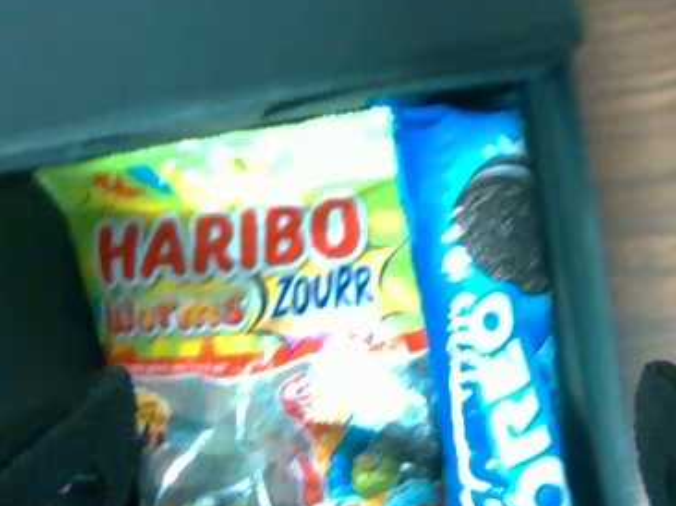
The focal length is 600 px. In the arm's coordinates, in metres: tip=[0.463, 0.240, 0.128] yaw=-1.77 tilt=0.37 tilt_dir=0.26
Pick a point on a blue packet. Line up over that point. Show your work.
Blue packet: at (482, 276)
Where the gripper would land: (428, 279)
Error right in the image ≈ 0.017 m
Error up in the image ≈ 0.002 m
Image right, in the arm's axes = (cos(yaw), sin(yaw)) = (cos(-1.77), sin(-1.77)) = (-0.198, -0.980)
Image up, in the arm's axes = (-sin(yaw), cos(yaw)) = (0.980, -0.198)
Move = error right × image right + error up × image up = 0.017 × (-0.198, -0.980) + 0.002 × (0.980, -0.198) = (-0.001, -0.017) m
Goal = tip + move = (0.463, 0.240) + (-0.001, -0.017) = (0.462, 0.223) m
Length of the move = √((-0.001)² + (-0.017)²) = 0.017 m
Already lined up (within 0.02 m)? 0.017 < 0.02, so yes
